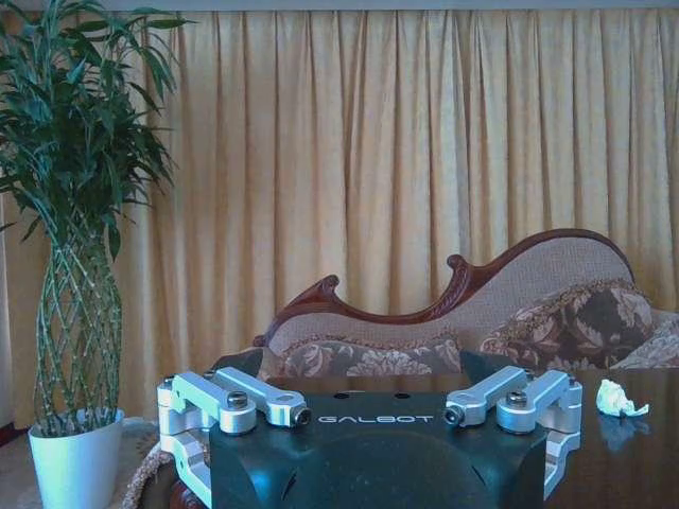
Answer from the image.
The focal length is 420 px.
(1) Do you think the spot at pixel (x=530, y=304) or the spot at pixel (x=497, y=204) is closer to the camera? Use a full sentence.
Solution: Checking the spot at pixel (x=530, y=304) against the spot at pixel (x=497, y=204), the one with less depth is the spot at pixel (x=530, y=304).
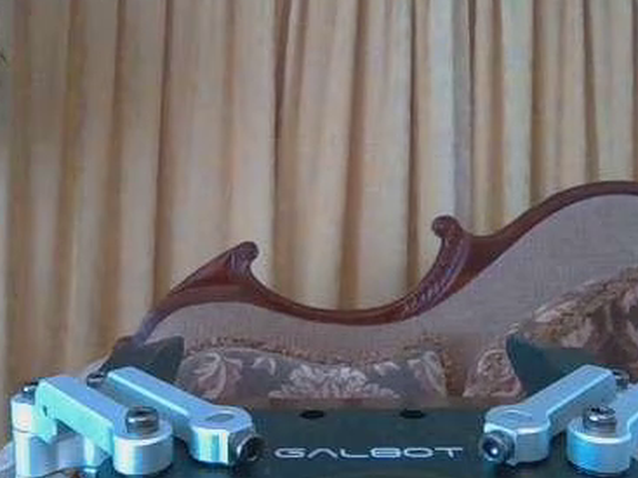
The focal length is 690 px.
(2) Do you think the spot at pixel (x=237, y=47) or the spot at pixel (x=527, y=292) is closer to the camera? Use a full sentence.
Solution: Checking the spot at pixel (x=237, y=47) against the spot at pixel (x=527, y=292), the one with less depth is the spot at pixel (x=527, y=292).
